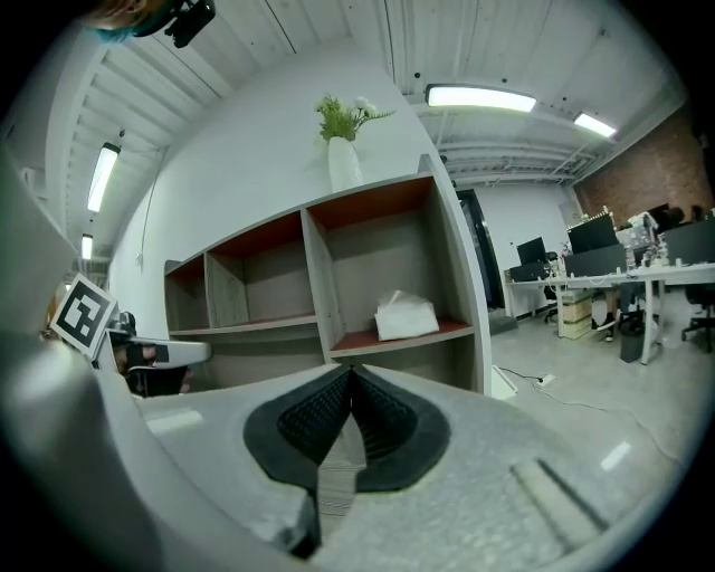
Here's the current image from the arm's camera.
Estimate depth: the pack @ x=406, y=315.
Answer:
270mm.
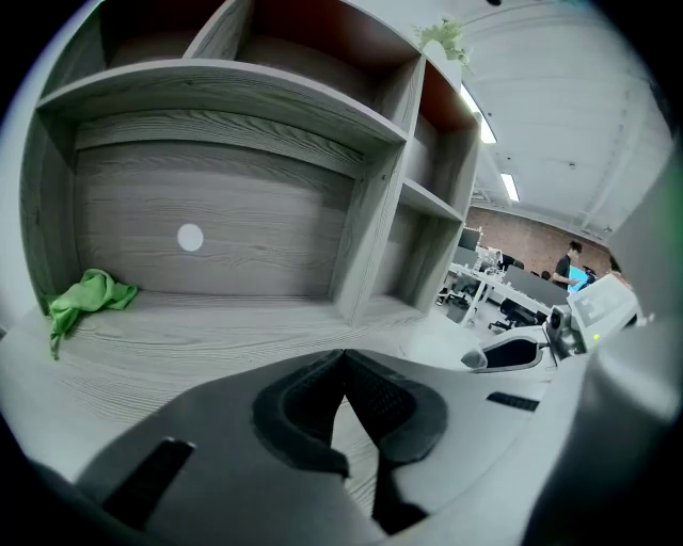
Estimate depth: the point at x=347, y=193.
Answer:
320mm.
